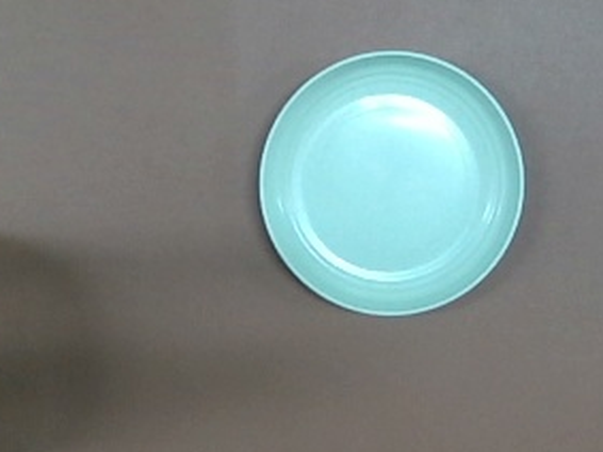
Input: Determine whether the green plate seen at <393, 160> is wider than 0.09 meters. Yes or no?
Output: Yes
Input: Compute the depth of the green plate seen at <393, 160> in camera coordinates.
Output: The green plate seen at <393, 160> sits about 0.625 meters away.
